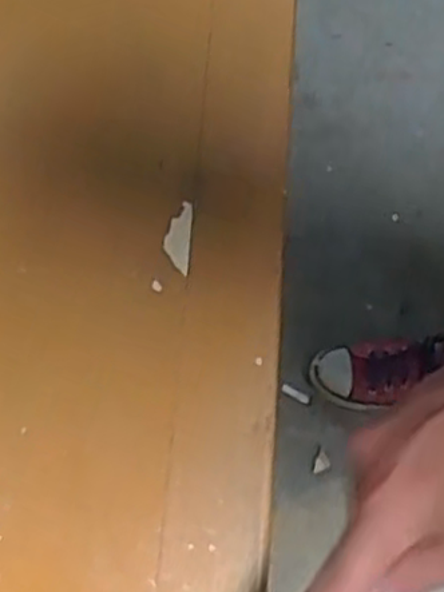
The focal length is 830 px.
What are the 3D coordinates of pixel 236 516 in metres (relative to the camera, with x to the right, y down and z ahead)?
(0.007, 0.107, 0.431)

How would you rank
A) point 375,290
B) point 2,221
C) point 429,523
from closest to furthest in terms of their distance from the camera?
point 429,523
point 2,221
point 375,290

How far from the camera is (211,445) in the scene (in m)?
0.440

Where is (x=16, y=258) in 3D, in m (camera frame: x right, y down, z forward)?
(-0.115, -0.021, 0.465)

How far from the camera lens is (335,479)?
1.205m

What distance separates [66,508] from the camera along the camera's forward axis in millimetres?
435

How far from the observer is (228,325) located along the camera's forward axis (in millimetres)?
455

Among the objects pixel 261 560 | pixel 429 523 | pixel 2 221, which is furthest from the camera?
pixel 2 221

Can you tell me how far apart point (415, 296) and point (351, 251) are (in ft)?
0.374

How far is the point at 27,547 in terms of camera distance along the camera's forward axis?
43.1cm

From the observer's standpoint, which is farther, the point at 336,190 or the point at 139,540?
the point at 336,190

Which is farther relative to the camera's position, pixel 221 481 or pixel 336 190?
pixel 336 190

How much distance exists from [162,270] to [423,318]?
2.813 feet

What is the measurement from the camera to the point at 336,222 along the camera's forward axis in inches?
50.71

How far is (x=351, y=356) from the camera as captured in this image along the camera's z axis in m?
1.204

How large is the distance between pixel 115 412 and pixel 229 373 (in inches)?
2.47

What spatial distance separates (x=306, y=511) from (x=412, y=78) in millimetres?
691

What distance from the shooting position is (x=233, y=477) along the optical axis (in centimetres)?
43.6

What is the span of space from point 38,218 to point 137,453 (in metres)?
0.141

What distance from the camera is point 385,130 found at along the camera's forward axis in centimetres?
132.4

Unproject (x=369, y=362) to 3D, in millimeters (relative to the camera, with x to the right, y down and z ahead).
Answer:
(206, 90, 1194)

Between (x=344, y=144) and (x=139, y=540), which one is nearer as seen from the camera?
(x=139, y=540)

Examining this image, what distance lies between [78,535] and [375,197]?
3.171ft
